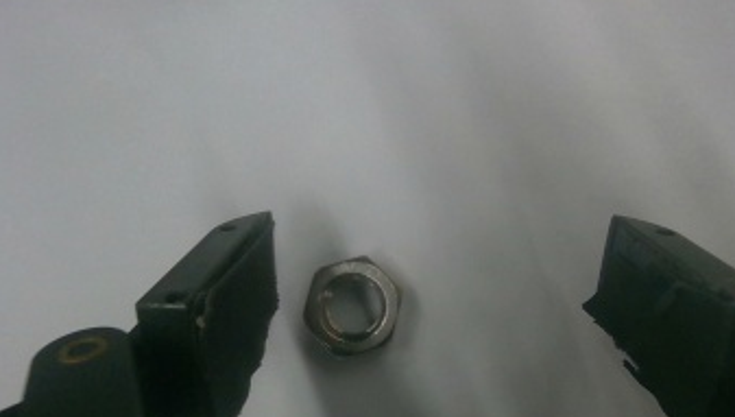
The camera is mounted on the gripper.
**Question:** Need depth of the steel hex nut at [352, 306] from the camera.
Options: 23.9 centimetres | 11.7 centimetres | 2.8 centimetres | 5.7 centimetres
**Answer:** 11.7 centimetres

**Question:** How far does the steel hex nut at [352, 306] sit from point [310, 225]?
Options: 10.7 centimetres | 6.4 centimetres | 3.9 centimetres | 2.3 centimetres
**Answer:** 2.3 centimetres

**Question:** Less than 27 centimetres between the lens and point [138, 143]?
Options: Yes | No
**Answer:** Yes

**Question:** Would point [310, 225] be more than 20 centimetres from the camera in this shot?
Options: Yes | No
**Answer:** No

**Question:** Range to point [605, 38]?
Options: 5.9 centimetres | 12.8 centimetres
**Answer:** 12.8 centimetres

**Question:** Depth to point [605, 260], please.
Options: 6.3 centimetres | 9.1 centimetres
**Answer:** 9.1 centimetres

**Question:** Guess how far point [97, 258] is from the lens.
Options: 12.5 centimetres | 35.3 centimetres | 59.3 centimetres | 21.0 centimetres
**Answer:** 12.5 centimetres

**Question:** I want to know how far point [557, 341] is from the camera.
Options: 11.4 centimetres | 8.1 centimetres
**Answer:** 11.4 centimetres

